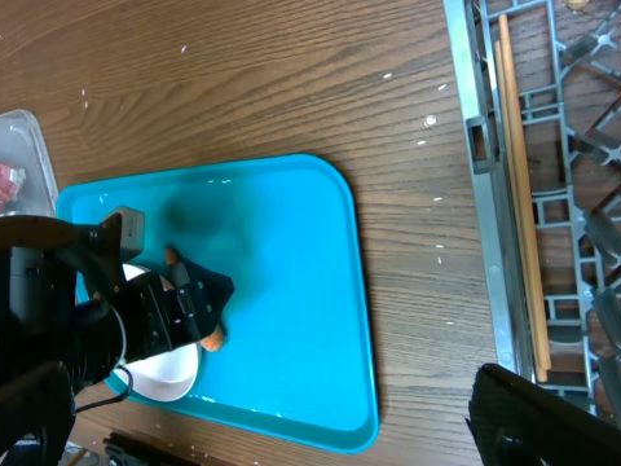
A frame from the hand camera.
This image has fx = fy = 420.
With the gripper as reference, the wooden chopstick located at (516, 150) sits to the right.
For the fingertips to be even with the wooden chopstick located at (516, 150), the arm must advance 195 millimetres.
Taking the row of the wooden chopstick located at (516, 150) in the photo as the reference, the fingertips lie below it.
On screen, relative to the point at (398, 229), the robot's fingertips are lower.
